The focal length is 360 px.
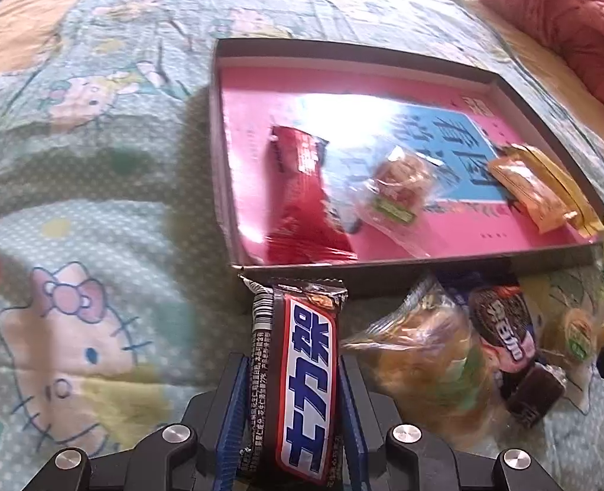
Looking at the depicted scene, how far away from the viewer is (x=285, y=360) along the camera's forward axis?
10.4cm

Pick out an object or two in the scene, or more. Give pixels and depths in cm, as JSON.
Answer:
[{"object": "tray", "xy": [422, 274], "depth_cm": 16.7}]

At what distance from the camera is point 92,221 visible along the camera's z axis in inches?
6.93

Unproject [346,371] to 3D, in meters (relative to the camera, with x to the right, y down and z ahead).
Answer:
(0.014, 0.038, 0.105)

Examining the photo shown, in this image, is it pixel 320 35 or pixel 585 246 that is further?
pixel 320 35

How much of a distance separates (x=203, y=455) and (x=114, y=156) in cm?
19.1

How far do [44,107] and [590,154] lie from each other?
58.3 centimetres

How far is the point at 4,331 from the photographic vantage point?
0.124 meters

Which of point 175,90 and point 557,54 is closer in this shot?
point 175,90

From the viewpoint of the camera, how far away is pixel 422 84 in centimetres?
32.1

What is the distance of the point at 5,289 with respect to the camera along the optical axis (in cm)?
13.4

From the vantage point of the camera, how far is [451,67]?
317 mm

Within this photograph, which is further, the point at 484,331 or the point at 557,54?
the point at 557,54

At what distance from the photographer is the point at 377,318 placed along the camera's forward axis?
0.562 feet

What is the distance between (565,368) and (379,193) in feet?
0.503

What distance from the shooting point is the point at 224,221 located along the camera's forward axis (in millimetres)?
153

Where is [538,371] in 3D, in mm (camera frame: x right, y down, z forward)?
(117, 60, 144)

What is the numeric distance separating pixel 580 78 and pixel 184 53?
0.810m
